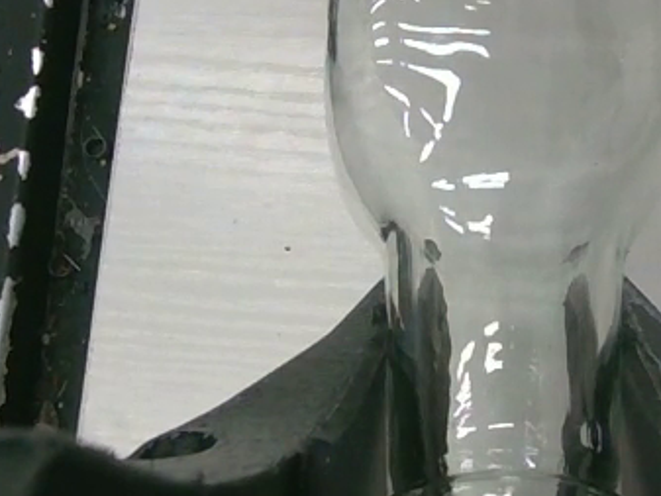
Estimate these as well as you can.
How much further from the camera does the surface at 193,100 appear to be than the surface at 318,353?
0.139m
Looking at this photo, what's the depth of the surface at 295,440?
0.079m
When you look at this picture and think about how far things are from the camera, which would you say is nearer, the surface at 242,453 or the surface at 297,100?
The surface at 242,453
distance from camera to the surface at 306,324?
0.230m
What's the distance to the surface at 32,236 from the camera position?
0.248m
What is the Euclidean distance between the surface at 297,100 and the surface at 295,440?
0.171m
